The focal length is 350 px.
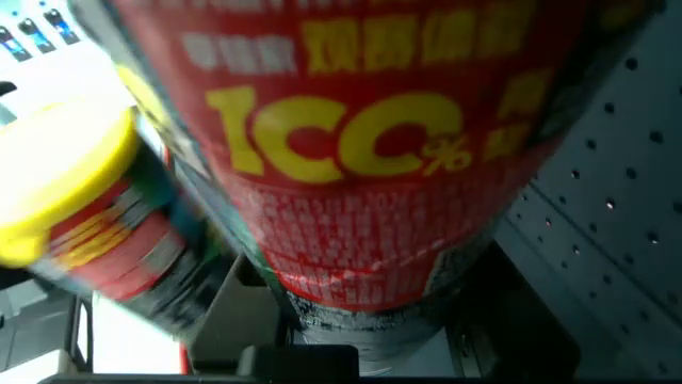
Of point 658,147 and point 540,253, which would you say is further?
point 540,253

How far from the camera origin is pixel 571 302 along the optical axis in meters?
0.241

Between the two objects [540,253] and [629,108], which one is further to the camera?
[540,253]

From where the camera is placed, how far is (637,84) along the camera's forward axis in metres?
0.139

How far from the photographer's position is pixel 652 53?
130 millimetres

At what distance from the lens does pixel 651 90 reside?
0.135 meters

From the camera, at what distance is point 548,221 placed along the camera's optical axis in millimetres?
229

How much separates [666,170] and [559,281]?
0.407 ft

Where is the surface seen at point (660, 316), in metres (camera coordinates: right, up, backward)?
(0.168, -0.062, -0.178)

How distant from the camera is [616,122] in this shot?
15.4 cm

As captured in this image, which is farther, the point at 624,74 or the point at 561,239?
the point at 561,239

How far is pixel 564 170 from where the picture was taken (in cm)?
19.6

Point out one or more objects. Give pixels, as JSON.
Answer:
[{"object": "held can", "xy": [372, 160]}]

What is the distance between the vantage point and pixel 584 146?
176 mm

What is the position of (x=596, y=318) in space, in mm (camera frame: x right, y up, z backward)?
(170, -79, -224)

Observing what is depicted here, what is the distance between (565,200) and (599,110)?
0.223 ft

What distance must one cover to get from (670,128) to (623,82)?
0.083ft
